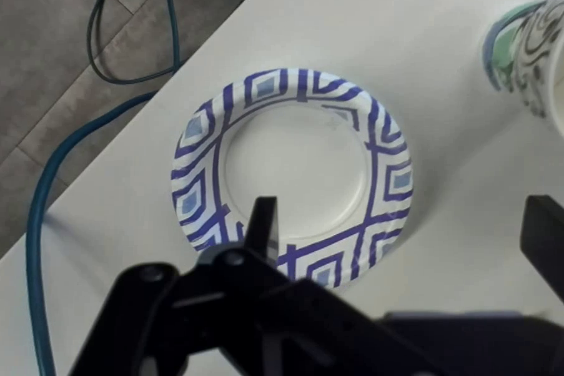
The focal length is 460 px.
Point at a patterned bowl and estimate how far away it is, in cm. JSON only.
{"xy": [293, 137], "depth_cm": 31.1}
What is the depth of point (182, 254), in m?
0.34
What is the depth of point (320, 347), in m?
0.08
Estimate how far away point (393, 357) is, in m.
0.07
